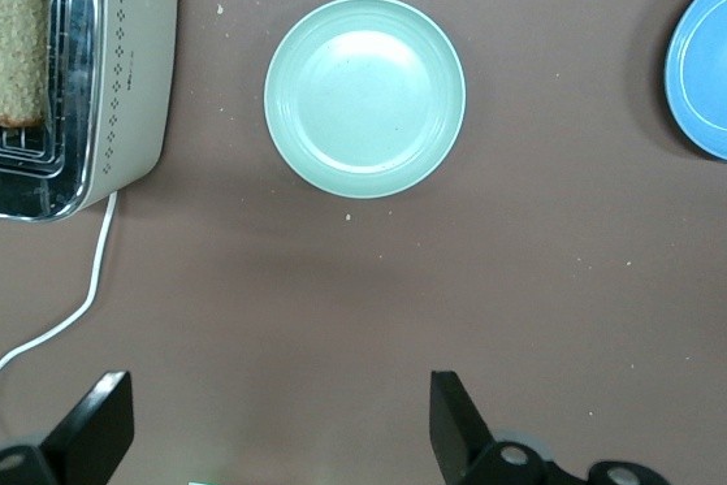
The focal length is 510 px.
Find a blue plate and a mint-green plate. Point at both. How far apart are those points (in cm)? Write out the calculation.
Blue plate: at (696, 59), depth ≈ 49.0 cm
Mint-green plate: at (364, 87), depth ≈ 51.4 cm
Offset across the image ≈ 32.5 cm
Depth offset = 51.4 - 49.0 = 2.4 cm
Distance = sqrt(offset across the image^2 + depth offset^2) = sqrt(32.5^2 + 2.4^2) = 32.6 cm
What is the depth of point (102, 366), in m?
0.62
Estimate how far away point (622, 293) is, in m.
0.56
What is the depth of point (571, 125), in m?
0.52
